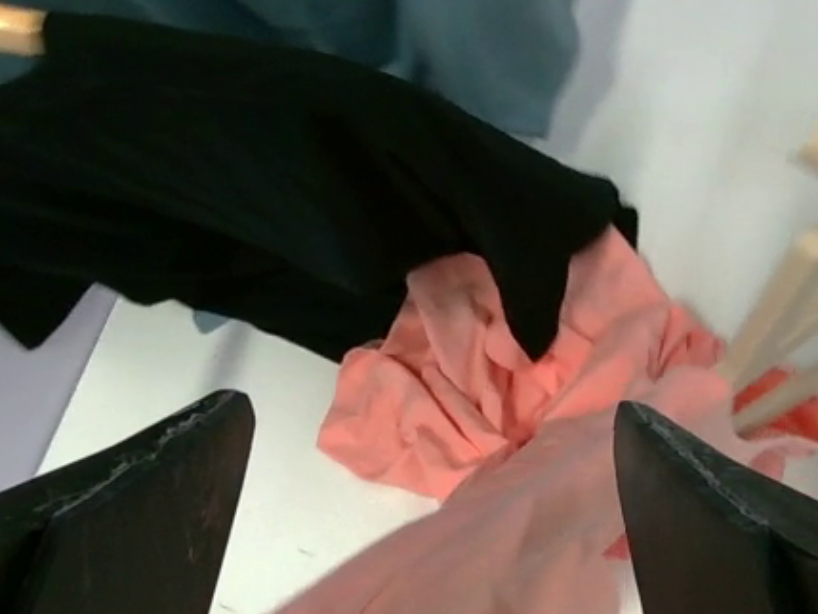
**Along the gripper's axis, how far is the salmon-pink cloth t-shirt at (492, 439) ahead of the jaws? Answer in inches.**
around 8.2in

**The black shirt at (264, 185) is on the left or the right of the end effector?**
left

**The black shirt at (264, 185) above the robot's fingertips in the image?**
yes

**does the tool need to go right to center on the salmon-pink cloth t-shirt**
yes

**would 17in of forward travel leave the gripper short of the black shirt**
no

